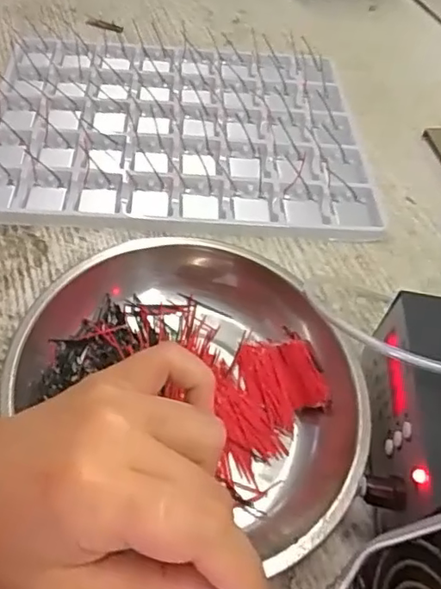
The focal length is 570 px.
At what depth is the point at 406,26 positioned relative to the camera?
61.6cm

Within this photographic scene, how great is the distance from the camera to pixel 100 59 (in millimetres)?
492

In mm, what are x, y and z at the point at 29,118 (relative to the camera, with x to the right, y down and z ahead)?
(-164, -151, 458)

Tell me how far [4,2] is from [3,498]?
1.833ft

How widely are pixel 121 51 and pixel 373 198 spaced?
0.898ft

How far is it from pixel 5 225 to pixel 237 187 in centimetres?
17.5

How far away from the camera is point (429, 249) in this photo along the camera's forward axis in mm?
431

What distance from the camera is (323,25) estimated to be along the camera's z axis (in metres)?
0.589

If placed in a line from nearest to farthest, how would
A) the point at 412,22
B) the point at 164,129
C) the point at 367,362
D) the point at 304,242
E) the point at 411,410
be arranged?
the point at 411,410, the point at 367,362, the point at 304,242, the point at 164,129, the point at 412,22

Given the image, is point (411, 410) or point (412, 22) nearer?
point (411, 410)

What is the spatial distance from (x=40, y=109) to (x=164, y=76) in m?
0.119

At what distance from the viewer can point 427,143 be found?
503 millimetres

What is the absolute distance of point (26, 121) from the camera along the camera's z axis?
1.504 ft

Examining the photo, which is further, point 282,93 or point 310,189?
point 282,93

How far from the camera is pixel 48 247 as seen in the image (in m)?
0.387

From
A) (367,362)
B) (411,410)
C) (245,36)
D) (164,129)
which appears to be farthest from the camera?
(245,36)

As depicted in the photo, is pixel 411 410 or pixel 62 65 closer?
pixel 411 410

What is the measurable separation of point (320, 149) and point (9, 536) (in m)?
0.373

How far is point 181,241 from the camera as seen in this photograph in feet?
1.214

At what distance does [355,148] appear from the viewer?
47.3 centimetres

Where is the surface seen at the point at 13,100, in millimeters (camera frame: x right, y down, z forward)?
(-179, -167, 457)

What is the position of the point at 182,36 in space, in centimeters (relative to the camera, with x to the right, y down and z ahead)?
(-3.7, -25.7, 53.3)

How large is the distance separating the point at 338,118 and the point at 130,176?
19.8cm
